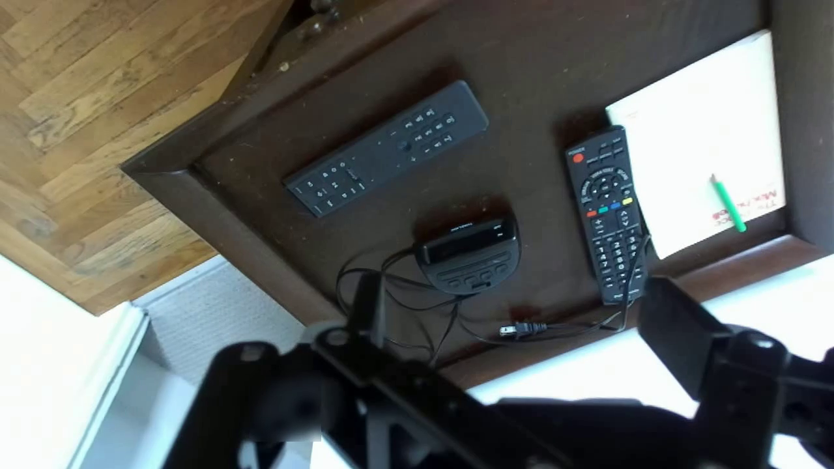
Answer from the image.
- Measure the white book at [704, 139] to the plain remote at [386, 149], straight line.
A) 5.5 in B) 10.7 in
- B
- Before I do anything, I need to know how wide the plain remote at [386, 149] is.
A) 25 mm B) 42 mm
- B
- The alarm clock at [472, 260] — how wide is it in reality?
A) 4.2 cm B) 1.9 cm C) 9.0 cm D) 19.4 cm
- C
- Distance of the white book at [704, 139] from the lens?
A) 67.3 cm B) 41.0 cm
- B
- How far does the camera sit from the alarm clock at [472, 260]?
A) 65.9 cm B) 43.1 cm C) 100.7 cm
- B
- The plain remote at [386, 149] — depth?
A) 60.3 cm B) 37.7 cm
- B
